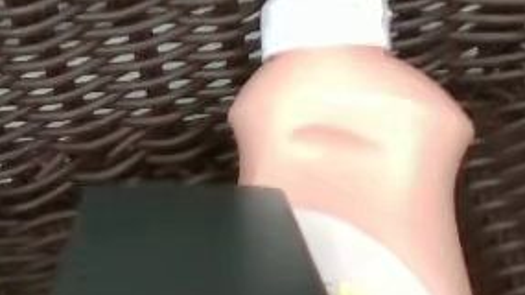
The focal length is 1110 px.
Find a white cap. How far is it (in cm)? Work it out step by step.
Location: (319, 6)
Endpoints: (263, 11), (386, 3)
Size in the image = sqrt((386 - 263)**2 + (11 - 3)**2) = 123 px
Actual size ~ 2.7 cm
Distance from the camera = focal length * actual size / size in the image = 1110 * 2.7 / 123 = 24.4 cm
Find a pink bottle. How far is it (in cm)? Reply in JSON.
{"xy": [343, 126], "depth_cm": 23.5}
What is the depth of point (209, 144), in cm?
29.1
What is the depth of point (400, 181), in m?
0.235
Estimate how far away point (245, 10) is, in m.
0.263
